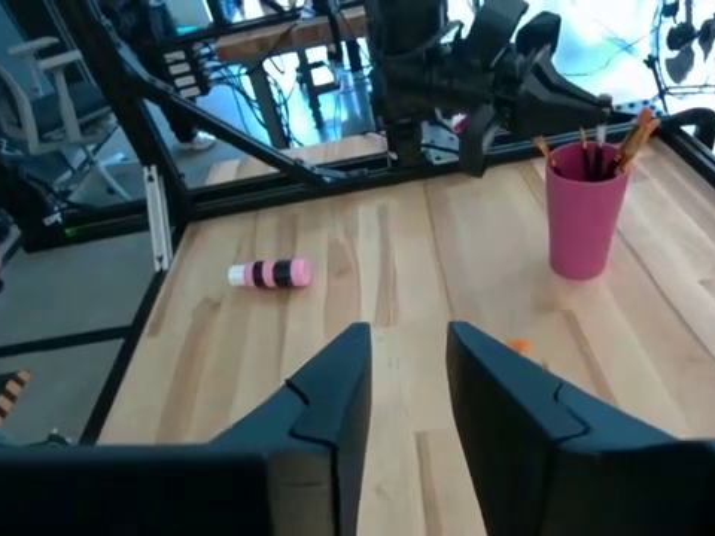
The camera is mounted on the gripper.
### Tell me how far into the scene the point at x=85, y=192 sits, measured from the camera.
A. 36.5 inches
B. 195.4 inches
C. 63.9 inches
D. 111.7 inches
D.

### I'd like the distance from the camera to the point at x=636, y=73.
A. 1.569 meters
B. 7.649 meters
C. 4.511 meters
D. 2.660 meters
D.

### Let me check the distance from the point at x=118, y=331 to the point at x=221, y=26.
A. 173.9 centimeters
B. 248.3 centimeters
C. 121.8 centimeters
C.

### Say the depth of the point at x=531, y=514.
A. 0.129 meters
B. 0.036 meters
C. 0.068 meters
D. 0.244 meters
C.

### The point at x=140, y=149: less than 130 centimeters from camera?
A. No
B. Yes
B.

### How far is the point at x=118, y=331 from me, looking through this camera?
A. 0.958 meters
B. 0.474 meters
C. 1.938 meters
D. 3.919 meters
C.

